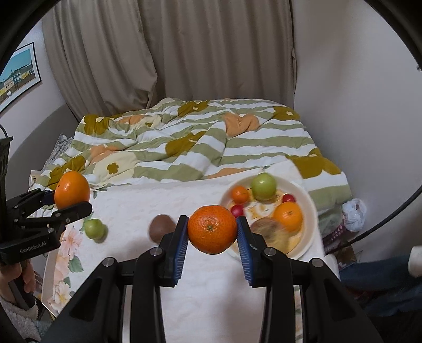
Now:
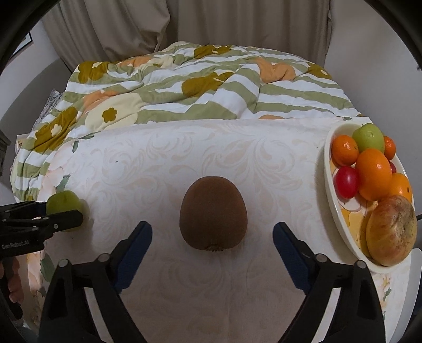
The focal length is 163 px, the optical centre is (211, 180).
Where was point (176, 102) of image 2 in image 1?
[162, 160]
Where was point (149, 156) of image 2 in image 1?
[139, 204]
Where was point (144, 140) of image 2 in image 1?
[136, 196]
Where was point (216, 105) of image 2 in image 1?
[186, 166]
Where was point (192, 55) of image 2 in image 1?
[176, 113]
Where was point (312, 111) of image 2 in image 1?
[264, 158]
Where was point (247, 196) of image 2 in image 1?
hidden
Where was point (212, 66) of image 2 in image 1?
[190, 126]
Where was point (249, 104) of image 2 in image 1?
[214, 160]
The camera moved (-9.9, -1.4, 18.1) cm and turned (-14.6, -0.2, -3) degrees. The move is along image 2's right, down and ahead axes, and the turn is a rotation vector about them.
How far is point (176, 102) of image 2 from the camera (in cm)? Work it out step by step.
Match in image 1: (162, 160)
Lens distortion: too large to triangulate
Depth: about 52.7 cm
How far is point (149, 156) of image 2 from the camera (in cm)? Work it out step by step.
Match in image 1: (139, 204)
Lens distortion: too large to triangulate
Depth: about 18.8 cm
